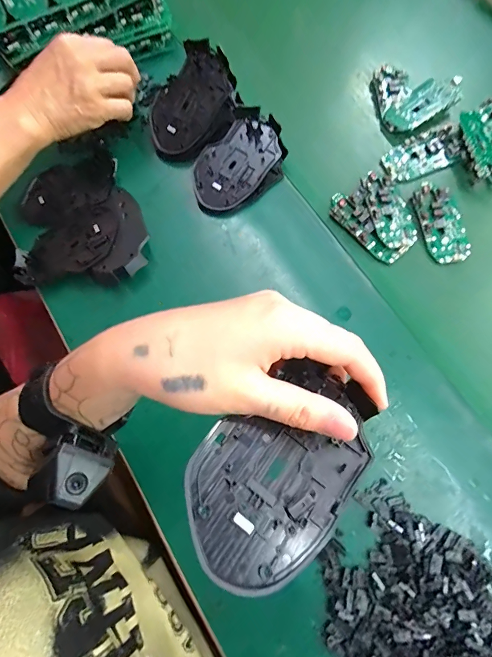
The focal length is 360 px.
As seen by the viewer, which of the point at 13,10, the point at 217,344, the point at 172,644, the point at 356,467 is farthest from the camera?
the point at 13,10

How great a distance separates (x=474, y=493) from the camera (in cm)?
31.4

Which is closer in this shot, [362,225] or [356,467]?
[356,467]

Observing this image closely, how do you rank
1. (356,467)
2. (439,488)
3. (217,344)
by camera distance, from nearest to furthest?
(217,344) < (356,467) < (439,488)

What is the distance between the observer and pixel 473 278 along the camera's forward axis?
374 mm

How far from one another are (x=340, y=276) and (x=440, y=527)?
0.245m

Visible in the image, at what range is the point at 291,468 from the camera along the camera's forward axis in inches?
7.29

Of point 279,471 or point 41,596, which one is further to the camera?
point 41,596

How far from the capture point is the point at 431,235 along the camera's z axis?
1.267ft

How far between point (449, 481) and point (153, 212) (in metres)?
0.399

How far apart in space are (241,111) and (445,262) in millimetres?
275

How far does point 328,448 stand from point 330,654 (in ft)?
0.713

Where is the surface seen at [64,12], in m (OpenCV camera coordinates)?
(-0.202, -0.351, 0.396)

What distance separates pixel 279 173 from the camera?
1.332ft

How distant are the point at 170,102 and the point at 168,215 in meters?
0.132

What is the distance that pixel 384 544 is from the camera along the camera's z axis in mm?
304

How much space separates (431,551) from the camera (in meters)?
0.299

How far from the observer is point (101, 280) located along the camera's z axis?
36.8 centimetres

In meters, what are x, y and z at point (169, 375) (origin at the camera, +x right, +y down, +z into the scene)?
(-0.036, 0.022, 0.170)

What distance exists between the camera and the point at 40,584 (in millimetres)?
210

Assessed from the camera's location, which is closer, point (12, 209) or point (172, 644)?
point (172, 644)

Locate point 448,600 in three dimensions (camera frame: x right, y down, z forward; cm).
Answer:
(16.1, 21.6, 28.3)

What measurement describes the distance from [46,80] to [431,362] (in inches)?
18.05
